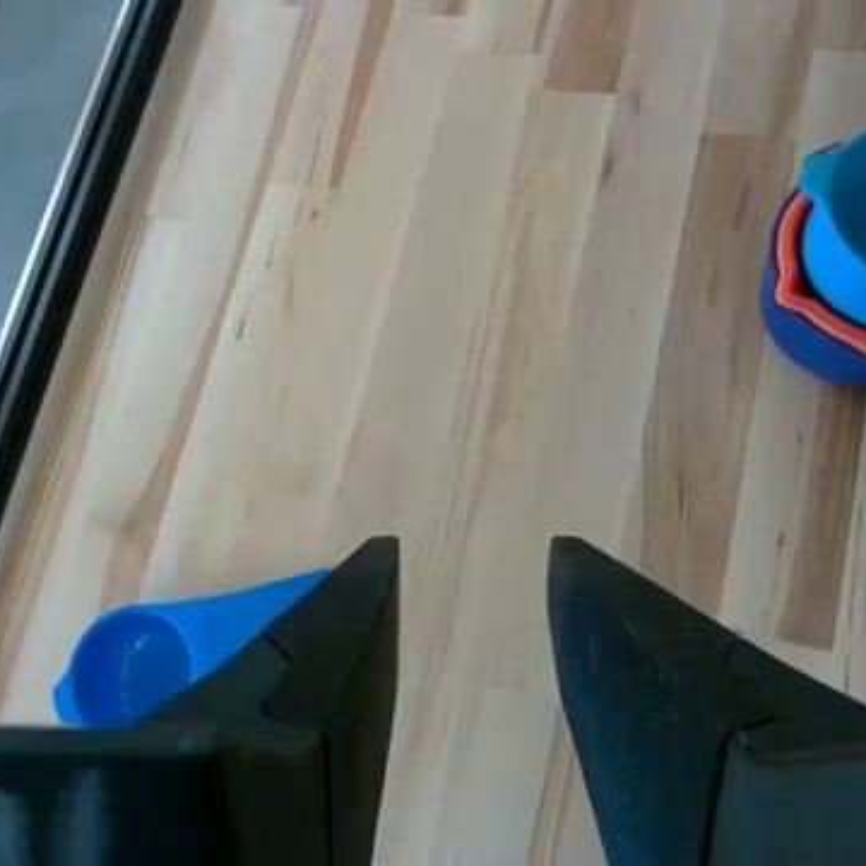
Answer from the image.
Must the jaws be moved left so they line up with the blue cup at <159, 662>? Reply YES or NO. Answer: YES
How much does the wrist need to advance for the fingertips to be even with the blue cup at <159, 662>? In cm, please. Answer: 20.9
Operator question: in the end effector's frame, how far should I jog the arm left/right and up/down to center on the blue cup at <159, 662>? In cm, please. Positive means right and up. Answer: (-12.9, -16.6)
